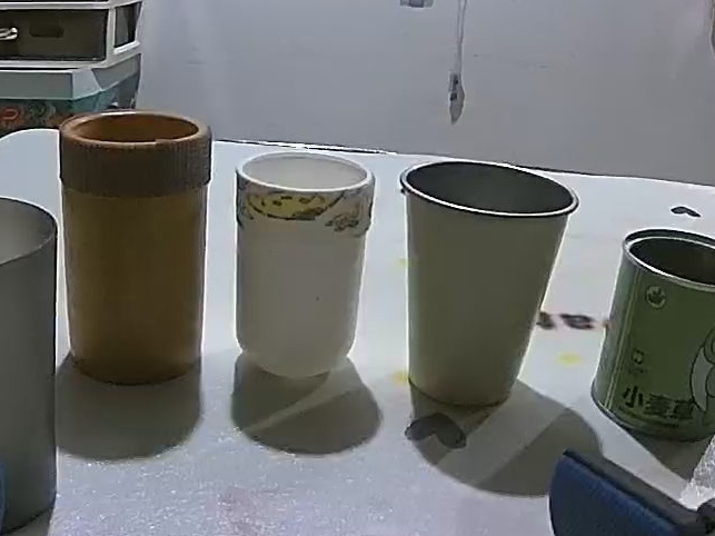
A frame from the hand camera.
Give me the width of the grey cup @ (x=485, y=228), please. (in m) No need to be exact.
About 0.06 m, judging by the image.
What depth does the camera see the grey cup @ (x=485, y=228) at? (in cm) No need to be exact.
Approximately 34 cm.
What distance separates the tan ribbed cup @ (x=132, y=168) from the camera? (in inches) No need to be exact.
About 14 in.
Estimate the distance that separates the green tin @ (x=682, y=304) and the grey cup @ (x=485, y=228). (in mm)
Close to 98 mm.
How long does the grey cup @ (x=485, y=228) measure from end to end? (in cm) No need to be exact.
I'd guess 12 cm.
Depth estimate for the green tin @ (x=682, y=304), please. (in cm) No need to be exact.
34 cm.
